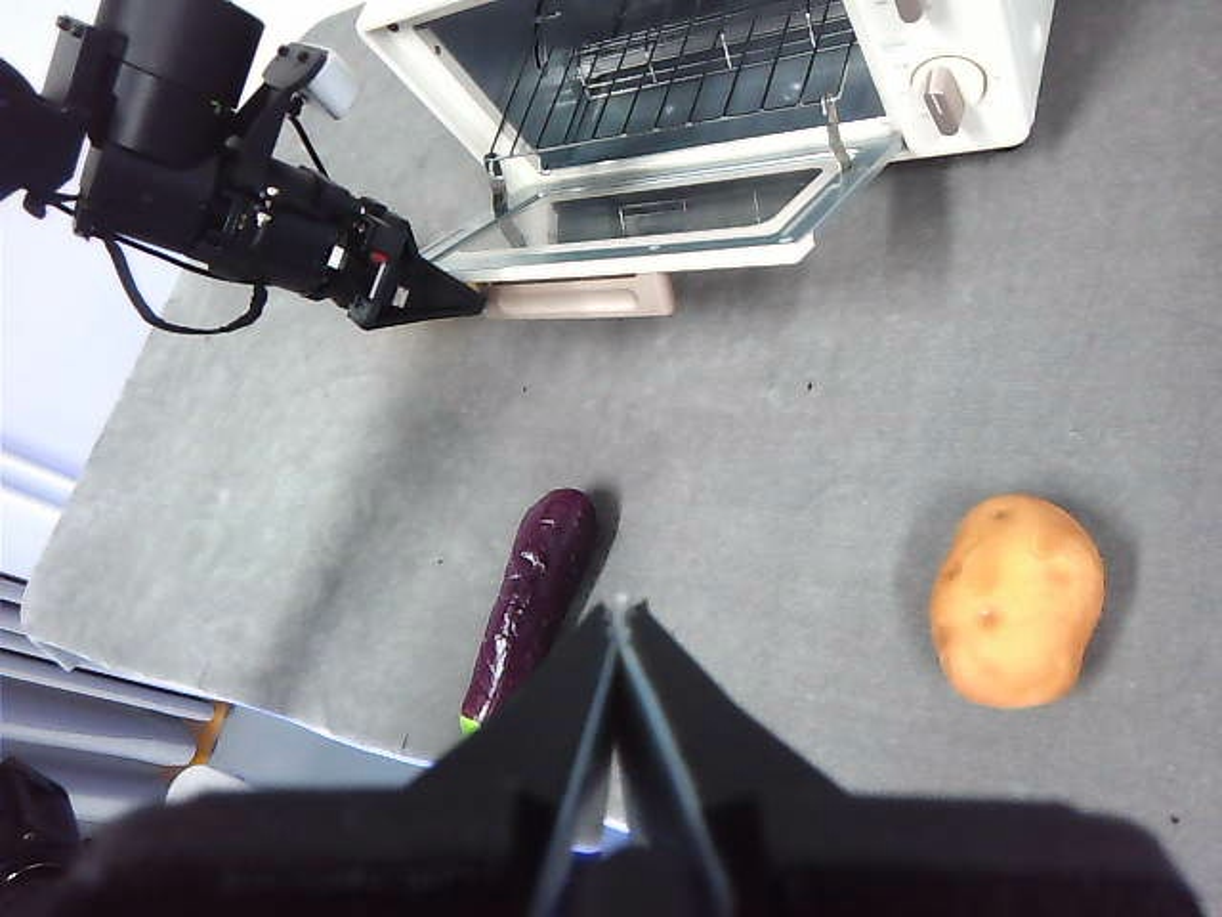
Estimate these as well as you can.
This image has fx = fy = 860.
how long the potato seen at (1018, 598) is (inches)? I'd put the potato seen at (1018, 598) at 4 in.
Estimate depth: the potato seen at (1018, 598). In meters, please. Estimated at 0.35 m.
